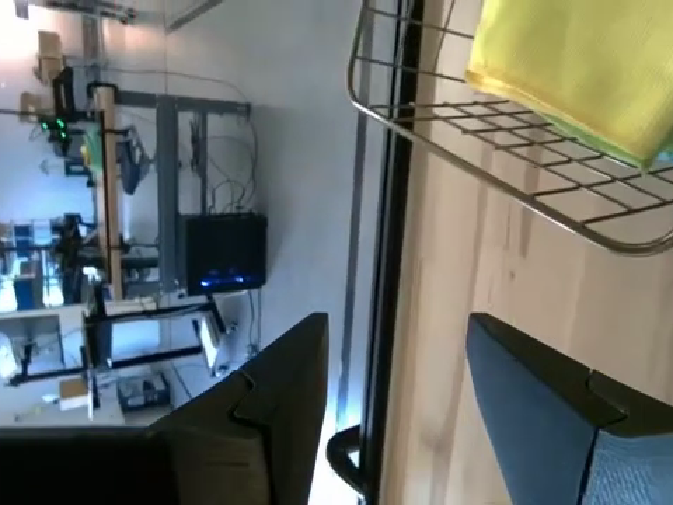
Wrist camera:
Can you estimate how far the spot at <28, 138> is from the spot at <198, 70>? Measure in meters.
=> 1.38
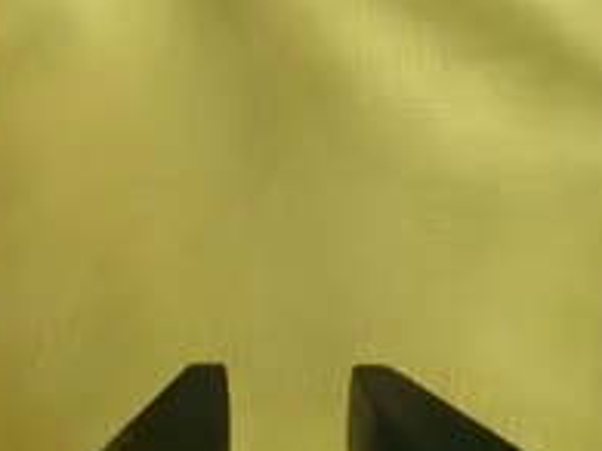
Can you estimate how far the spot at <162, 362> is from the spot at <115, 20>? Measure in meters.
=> 0.07
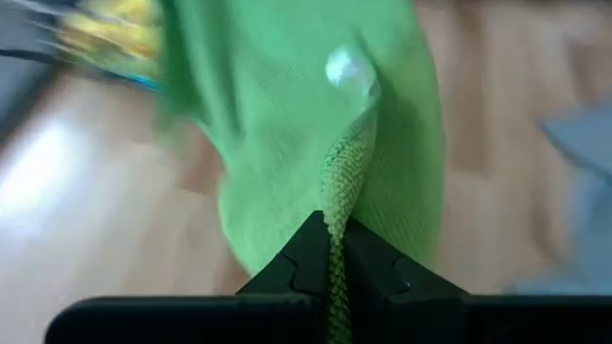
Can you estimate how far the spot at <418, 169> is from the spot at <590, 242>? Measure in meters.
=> 0.24
